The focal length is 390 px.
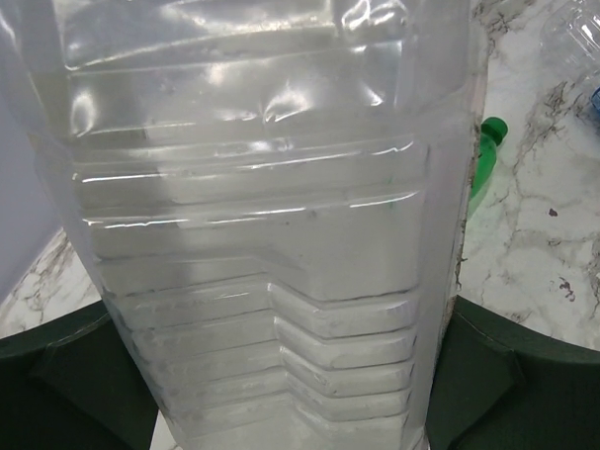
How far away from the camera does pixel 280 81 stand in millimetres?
70

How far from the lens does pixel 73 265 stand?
59.1 cm

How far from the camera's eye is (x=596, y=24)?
1.524ft

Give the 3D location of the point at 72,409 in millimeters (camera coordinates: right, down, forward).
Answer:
(-46, 37, 79)

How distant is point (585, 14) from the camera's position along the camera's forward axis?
0.473 meters

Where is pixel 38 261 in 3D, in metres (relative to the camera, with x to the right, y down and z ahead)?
(-0.414, 0.058, 0.617)

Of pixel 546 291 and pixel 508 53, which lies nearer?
pixel 546 291

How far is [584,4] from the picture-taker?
18.82 inches

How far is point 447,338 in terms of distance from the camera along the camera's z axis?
0.332 feet

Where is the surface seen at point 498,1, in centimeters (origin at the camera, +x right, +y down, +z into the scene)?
(27.3, -30.6, 52.0)

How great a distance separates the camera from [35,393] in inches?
2.68

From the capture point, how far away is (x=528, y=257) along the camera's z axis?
399 mm

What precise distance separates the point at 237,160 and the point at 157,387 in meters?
0.061

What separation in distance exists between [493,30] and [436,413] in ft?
1.810

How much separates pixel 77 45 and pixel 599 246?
1.537 feet

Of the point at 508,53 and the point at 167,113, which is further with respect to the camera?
the point at 508,53

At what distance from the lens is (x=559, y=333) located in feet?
1.205

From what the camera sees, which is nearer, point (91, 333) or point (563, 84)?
point (91, 333)

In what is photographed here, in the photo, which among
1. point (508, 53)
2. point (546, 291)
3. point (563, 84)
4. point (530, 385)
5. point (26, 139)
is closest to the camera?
point (530, 385)

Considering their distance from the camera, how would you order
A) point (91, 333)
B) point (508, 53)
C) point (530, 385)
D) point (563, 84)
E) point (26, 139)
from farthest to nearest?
point (26, 139) → point (508, 53) → point (563, 84) → point (91, 333) → point (530, 385)
